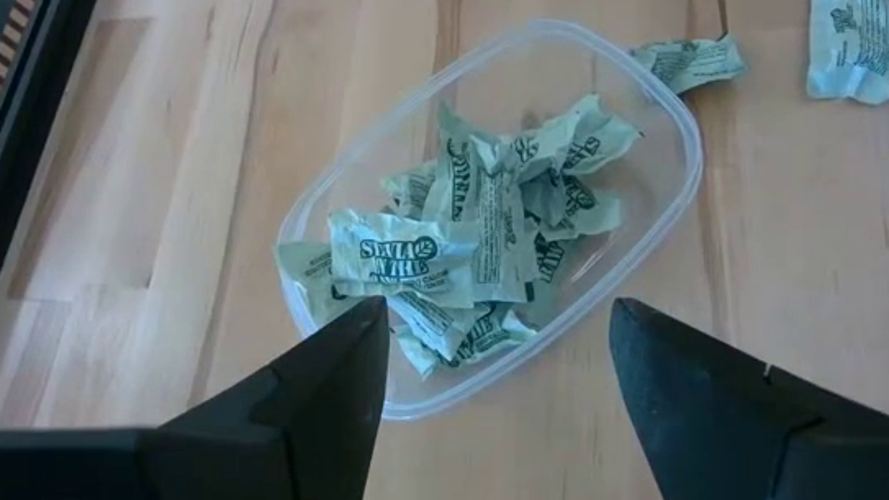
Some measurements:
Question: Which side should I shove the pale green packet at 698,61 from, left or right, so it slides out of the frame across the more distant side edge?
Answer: right

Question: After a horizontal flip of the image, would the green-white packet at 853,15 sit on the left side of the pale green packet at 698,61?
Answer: yes

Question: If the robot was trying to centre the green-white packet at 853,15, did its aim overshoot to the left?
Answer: yes

